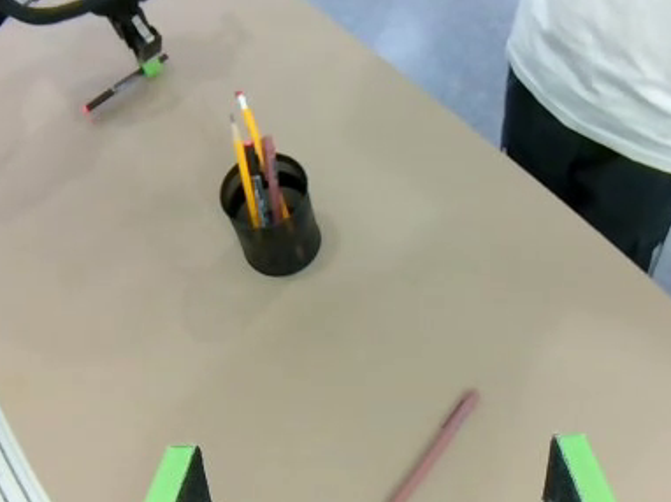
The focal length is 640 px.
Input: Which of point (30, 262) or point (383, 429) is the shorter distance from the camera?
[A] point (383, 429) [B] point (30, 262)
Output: [A]
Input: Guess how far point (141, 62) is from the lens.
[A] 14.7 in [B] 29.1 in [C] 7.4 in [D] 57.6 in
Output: [B]
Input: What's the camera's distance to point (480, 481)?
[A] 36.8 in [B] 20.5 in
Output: [B]
